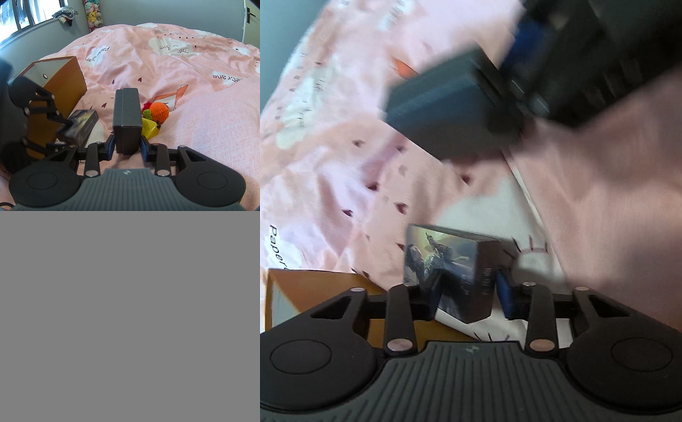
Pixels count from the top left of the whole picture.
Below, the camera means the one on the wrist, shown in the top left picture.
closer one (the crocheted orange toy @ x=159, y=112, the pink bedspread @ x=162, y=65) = the crocheted orange toy
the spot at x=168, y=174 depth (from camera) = 5 centimetres
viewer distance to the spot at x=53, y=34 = 125 centimetres
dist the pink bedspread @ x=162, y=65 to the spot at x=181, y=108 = 20 centimetres
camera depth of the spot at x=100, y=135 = 21 centimetres
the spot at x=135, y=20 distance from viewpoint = 156 centimetres
